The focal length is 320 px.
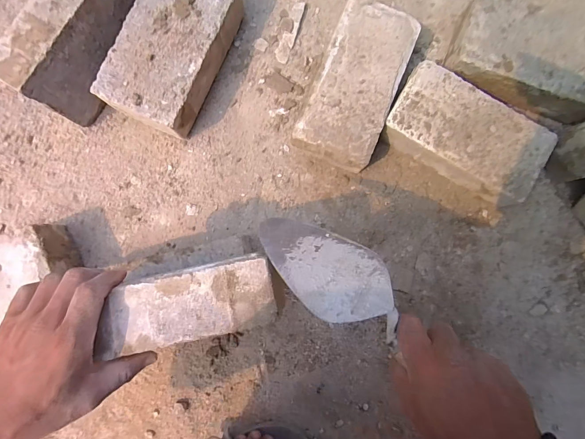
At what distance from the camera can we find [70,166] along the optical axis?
467 millimetres

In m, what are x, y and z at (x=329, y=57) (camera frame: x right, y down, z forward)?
(0.049, -0.208, 0.411)

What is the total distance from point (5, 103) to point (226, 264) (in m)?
0.445

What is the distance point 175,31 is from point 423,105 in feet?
1.076

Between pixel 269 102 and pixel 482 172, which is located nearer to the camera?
pixel 482 172

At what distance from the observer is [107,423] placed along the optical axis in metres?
0.452

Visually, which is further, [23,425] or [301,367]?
[301,367]

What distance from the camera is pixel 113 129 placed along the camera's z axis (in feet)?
1.541

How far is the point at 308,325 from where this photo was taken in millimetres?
457

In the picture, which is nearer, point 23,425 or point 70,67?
point 23,425

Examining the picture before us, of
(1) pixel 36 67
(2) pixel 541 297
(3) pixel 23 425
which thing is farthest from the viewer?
(2) pixel 541 297

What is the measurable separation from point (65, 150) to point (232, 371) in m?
0.389

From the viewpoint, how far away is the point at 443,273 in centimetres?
44.8

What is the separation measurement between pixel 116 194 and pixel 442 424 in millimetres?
465

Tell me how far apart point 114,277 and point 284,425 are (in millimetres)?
306

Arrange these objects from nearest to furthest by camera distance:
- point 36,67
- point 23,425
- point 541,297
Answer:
point 23,425
point 36,67
point 541,297

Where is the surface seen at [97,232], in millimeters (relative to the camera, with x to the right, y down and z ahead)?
(-271, 18, 462)

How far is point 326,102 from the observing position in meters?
0.407

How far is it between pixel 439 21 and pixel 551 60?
6.43 inches

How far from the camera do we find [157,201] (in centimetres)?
46.7

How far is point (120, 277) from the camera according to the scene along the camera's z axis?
1.004 feet

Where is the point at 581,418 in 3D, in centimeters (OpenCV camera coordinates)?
(36.4, 25.1, 38.8)

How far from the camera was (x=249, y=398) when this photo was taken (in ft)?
1.478
